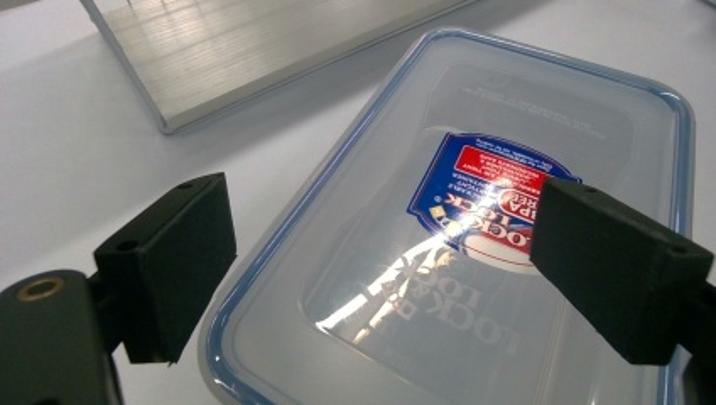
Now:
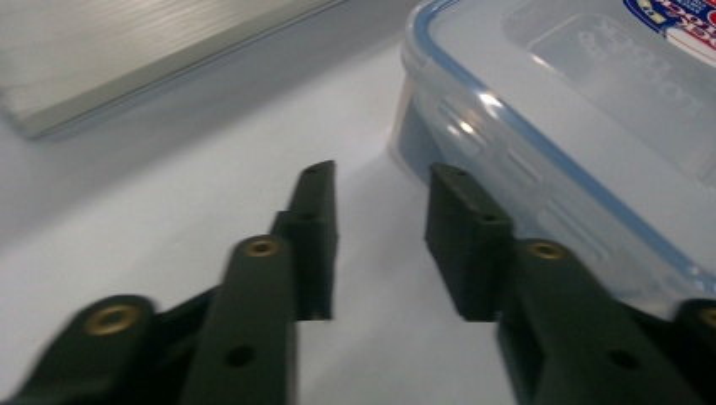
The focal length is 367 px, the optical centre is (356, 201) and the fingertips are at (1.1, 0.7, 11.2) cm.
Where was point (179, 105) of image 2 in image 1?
[264, 112]
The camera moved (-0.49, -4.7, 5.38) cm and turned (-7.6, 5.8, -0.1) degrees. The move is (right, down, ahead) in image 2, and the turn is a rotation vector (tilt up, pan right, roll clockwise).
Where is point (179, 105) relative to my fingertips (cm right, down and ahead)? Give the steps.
Same point in image 1: (264, 112)
Lens distortion: small
With the camera's turn undone = (264, 112) rotated by (7.6, -5.8, 0.1) degrees = (218, 54)
Parallax in y = 54 - 105 = -51 px
Pixels from centre = 54 - 201 = -147 px
Depth = (focal length × move down - pixels from centre × move ahead) / parallax = (367 × (-4.7) - (-147) × 5.38) / (-51) = (-1724.9 - (-790.86)) / (-51) = -934.04 / (-51) = 18.3 cm
Right of the camera = (x - centre x) × depth / focal length = (179 - 356) × 18.3 / 367 = -8.8 cm
Down from the camera = (y - centre y) × depth / focal length = (105 - 201) × 18.3 / 367 = -4.8 cm
From the fingertips = (right, down, depth) - fingertips = (-8.8, -4.8, 18.3) - (1.1, 0.7, 11.2) = (-9.9, -5.5, 7.1) cm
Between the fingers? no
